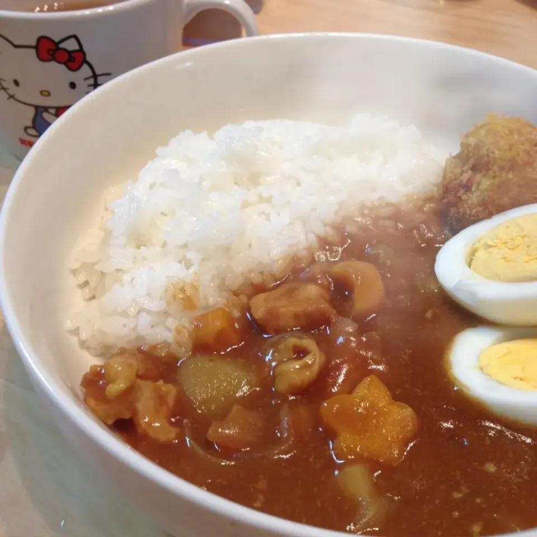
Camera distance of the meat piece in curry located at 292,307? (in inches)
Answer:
10.9 inches.
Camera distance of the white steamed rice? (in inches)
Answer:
11.9 inches.
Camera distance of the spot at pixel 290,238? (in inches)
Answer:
12.0 inches.
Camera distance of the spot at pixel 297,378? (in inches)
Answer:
10.3 inches.
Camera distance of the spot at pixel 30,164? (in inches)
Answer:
10.8 inches.
